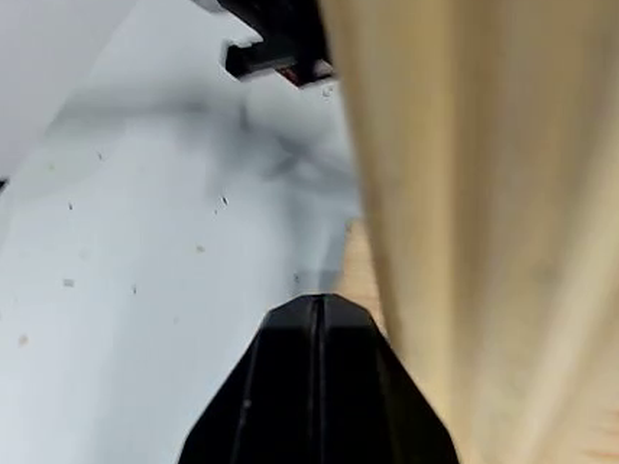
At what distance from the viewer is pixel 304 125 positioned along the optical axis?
37.1 cm

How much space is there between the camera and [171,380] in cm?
18.7

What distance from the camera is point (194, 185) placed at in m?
0.309

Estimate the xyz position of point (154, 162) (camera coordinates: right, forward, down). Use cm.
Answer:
(-11.3, 33.6, -4.9)

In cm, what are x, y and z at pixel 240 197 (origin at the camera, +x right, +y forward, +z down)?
(-4.5, 29.6, -2.2)

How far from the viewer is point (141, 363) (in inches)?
7.68

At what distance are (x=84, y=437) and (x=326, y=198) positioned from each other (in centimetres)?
18.6

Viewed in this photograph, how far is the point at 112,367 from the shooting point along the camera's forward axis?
195 mm

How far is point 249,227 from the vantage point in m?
0.270

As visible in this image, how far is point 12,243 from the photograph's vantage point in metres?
0.268

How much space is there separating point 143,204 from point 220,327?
0.123m

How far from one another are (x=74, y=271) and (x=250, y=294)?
10.0cm

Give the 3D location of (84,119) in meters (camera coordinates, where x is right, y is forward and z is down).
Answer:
(-0.191, 0.401, -0.095)

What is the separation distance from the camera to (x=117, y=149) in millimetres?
352

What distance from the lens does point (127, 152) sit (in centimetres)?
34.9
